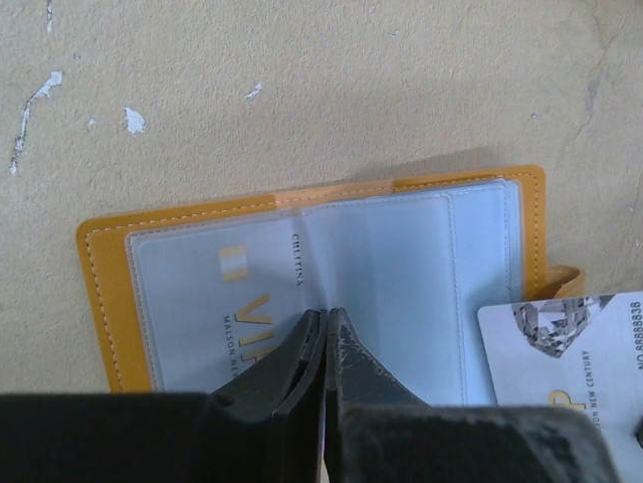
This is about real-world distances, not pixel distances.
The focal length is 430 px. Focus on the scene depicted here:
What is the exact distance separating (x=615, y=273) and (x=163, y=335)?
210 millimetres

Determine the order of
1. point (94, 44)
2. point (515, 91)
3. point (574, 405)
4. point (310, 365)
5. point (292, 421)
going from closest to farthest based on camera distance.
point (292, 421), point (310, 365), point (94, 44), point (574, 405), point (515, 91)

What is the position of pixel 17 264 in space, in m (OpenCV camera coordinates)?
(-0.084, 0.006, 0.125)

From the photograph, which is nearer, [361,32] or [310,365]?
[310,365]

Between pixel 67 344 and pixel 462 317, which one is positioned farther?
pixel 462 317

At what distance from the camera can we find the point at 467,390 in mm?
166

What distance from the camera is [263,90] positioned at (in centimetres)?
13.9

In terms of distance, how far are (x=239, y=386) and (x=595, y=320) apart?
0.118 metres

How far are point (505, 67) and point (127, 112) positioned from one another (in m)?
0.139

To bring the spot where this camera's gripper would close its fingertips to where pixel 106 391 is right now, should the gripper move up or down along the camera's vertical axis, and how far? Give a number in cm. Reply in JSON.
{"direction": "down", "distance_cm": 2.1}

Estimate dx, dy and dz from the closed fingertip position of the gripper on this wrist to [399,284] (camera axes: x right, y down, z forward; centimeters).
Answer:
(2.6, -1.1, 0.7)

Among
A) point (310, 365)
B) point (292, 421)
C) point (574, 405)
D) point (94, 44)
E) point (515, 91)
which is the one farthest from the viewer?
point (515, 91)

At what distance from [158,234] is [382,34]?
100mm

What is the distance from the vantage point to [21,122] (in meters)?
0.120

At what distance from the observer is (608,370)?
13.7 cm

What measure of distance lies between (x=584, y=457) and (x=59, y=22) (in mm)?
147

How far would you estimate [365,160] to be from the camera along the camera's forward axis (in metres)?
0.154

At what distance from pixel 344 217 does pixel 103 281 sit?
7.7cm

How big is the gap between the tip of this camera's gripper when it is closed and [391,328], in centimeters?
2.6

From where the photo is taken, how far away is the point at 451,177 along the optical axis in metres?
0.165

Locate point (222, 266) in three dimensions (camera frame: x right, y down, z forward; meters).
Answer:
(-0.031, 0.008, 0.140)

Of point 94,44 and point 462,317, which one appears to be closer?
point 94,44

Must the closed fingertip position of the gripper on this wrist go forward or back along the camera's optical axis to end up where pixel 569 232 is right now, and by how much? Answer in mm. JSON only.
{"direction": "forward", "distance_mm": 44}

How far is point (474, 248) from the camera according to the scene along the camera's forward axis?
15.9 cm

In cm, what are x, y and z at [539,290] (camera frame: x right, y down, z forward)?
(9.4, 2.1, 17.9)

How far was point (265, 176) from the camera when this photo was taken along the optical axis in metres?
0.143

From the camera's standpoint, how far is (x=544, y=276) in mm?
186
